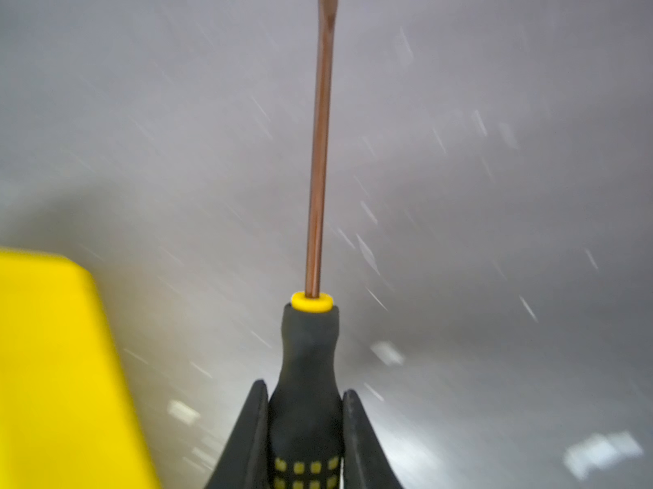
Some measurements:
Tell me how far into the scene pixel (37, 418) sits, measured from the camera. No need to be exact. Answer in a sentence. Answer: Pixel (37, 418) appears at a camera distance of 134 millimetres.
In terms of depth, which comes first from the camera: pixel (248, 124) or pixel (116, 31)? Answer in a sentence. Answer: Looking at pixel (248, 124) and pixel (116, 31), the camera sits closer to pixel (248, 124).
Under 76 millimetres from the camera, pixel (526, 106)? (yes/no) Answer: No
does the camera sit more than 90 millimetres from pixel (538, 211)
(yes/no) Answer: Yes
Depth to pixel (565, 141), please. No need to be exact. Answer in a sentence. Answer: Pixel (565, 141) sits 163 millimetres from the camera.
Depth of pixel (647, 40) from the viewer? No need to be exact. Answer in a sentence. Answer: In this image, the depth of pixel (647, 40) is roughly 163 millimetres.
